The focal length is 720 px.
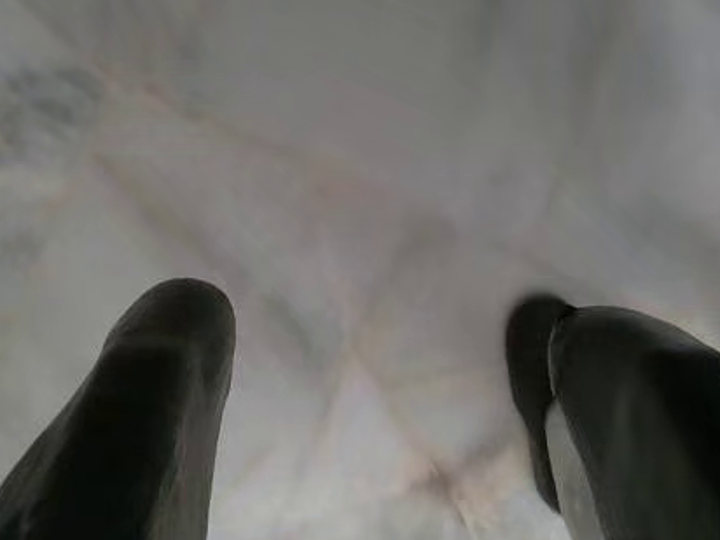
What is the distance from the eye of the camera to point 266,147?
0.649 m

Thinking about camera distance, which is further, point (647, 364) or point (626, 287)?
point (626, 287)

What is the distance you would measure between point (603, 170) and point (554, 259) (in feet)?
0.295

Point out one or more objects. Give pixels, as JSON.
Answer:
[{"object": "pale floor", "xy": [294, 91]}]

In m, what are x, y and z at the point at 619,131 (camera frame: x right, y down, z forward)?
(0.229, -0.122, 0.634)

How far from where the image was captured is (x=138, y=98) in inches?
25.65

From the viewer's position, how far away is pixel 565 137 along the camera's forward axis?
63.7cm

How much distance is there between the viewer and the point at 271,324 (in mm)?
662

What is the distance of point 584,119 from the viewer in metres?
0.635

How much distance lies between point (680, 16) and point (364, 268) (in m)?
0.355

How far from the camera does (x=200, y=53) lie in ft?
2.117

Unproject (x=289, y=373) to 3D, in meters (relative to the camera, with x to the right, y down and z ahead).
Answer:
(-0.067, 0.096, 0.664)

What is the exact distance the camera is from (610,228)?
641 millimetres

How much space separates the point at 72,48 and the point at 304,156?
24.4 cm

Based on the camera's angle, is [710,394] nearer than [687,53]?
Yes

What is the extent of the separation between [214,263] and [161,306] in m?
0.584

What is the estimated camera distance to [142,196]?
2.165 feet
